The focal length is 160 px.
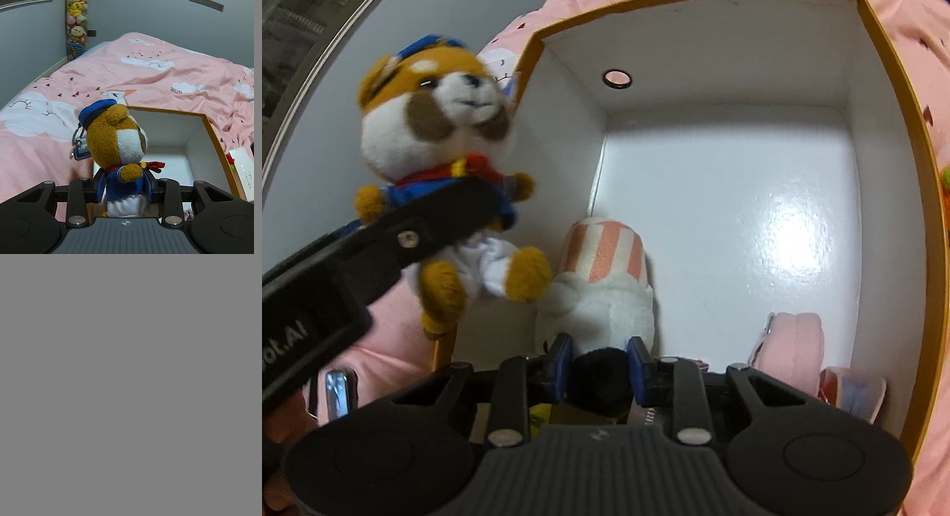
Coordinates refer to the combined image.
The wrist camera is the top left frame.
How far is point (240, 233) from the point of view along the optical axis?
4.2 cm

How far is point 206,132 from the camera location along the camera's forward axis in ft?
0.986

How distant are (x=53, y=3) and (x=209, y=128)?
1.910 meters

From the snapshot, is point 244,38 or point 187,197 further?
point 244,38

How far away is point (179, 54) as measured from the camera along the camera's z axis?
72.9 cm

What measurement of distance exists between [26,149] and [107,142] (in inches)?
6.16

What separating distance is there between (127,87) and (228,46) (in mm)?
1847

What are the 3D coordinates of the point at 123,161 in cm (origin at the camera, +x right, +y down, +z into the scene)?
(-0.3, 2.6, 12.1)

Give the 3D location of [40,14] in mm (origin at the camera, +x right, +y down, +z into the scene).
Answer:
(-849, -1126, 1173)

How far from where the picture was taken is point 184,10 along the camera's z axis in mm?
1431

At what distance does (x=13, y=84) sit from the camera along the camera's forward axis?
47.75 inches

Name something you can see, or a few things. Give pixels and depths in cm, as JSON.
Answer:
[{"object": "white carton", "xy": [246, 173], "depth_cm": 29.6}, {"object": "pink cloud-print cover", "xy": [147, 74], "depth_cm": 57.3}]

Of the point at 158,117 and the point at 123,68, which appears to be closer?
the point at 158,117

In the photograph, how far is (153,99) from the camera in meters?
0.477

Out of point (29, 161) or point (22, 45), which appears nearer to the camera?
point (29, 161)

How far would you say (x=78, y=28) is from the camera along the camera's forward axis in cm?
164.8

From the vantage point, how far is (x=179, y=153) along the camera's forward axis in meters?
0.370

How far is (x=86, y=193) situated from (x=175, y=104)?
456 millimetres
